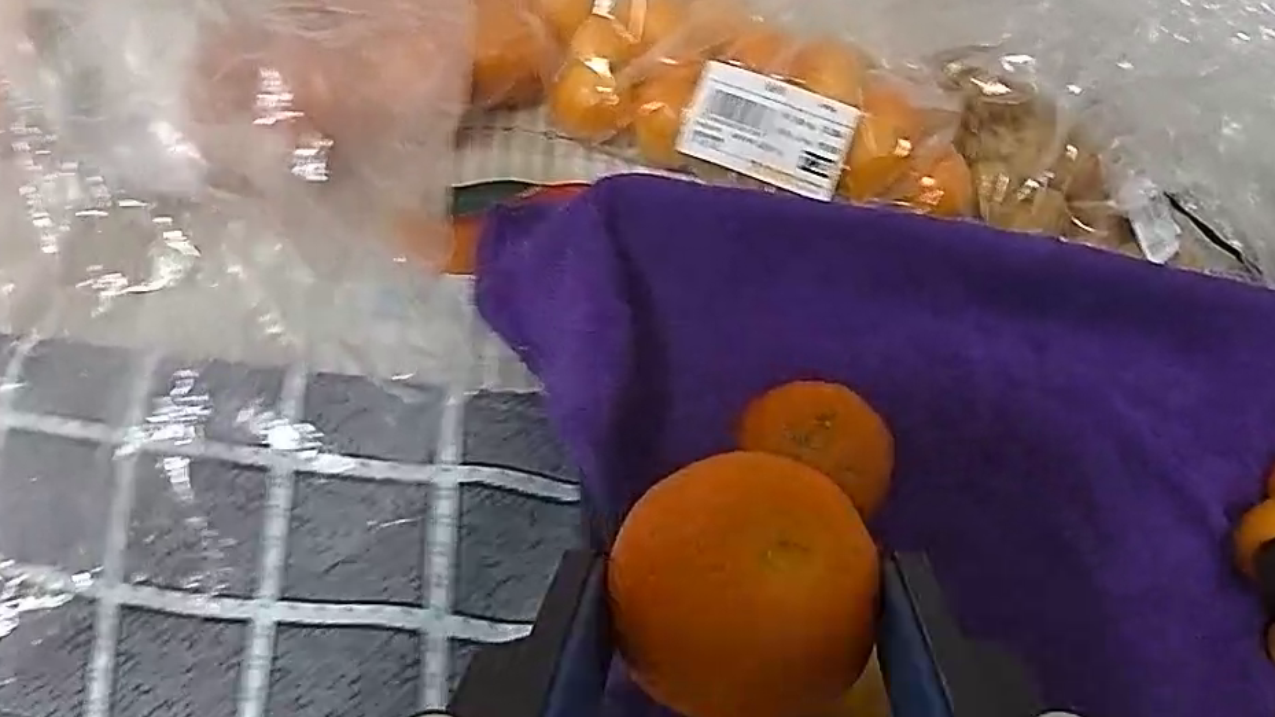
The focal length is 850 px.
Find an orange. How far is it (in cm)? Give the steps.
Pixel: (744, 562)
Opposite edges: (610, 591), (877, 591)
Size in the image = 877 - 610 = 267 px
Physical size: about 3.6 cm
Distance from the camera = focal length * physical size / size in the image = 850 * 3.6 / 267 = 11.5 cm
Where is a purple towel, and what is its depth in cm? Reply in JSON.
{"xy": [1087, 414], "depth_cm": 28.1}
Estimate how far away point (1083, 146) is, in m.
0.33
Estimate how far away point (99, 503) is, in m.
0.16
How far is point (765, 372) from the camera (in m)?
0.25
